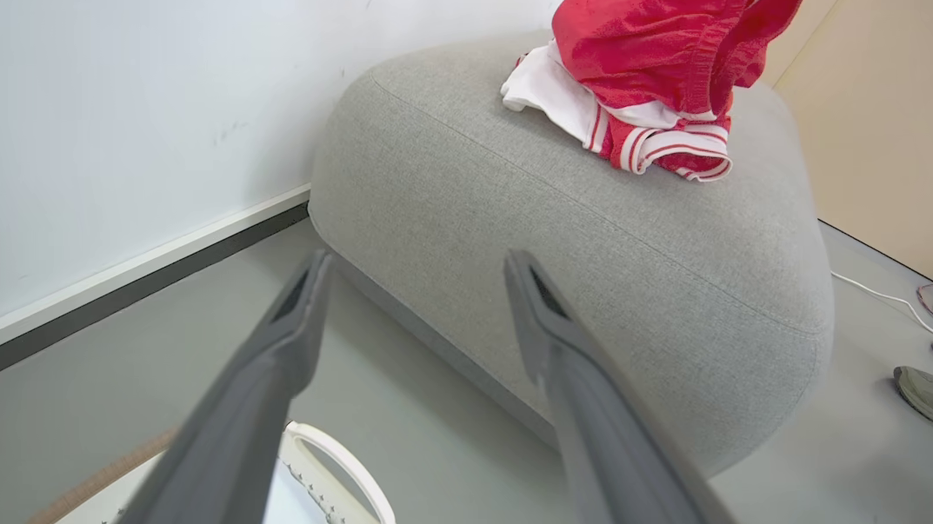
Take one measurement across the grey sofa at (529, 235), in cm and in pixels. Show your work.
Real size ~ 54.8 cm
Opposite edges: (312, 185), (833, 306)
Apparent size = sqrt((833 - 312)**2 + (306 - 185)**2) = 535 px
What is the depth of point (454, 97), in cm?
45.0
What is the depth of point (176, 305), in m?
0.566
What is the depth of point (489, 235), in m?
0.414
